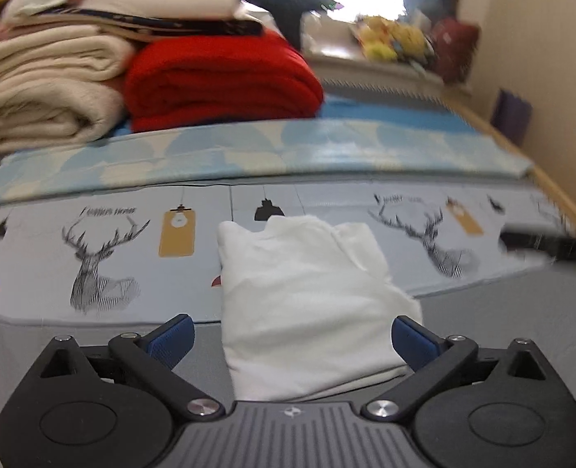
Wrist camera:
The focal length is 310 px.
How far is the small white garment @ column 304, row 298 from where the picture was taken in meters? 0.379
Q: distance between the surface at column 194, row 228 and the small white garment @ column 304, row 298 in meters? 0.251
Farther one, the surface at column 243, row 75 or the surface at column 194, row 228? surface at column 243, row 75
